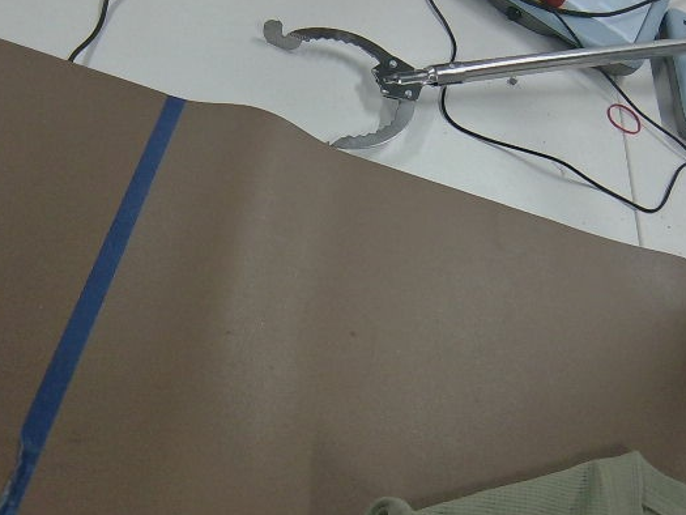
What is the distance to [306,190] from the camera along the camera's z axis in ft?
1.114

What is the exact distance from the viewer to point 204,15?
54.4 centimetres

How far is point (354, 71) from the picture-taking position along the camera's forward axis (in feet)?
1.846

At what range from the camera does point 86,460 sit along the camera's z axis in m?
0.238

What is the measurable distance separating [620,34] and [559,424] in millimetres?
540

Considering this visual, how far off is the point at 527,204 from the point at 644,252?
0.162 meters

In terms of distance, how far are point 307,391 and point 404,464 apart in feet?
0.182

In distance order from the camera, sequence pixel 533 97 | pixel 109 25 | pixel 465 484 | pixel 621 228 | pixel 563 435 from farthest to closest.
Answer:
pixel 533 97 → pixel 621 228 → pixel 109 25 → pixel 563 435 → pixel 465 484

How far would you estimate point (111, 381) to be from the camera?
0.256 metres

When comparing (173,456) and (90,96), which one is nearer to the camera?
(173,456)

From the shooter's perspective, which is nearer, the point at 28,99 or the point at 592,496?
the point at 592,496

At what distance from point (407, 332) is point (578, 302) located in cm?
11.6

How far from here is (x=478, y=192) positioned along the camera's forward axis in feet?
1.751

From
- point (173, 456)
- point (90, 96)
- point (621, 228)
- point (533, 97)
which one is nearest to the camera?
point (173, 456)

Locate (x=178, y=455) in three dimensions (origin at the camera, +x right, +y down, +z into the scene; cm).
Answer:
(-6.7, 8.1, 24.8)

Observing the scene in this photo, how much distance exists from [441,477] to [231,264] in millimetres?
142

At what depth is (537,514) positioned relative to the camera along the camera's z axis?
27.9cm

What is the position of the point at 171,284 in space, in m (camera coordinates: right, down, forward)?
(-0.080, 0.013, 0.287)

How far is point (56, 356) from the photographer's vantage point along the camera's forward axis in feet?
0.837

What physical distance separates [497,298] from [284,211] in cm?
12.8

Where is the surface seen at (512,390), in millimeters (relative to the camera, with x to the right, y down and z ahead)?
(88, 69, 311)

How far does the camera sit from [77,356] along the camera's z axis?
257mm

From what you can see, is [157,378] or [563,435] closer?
[157,378]
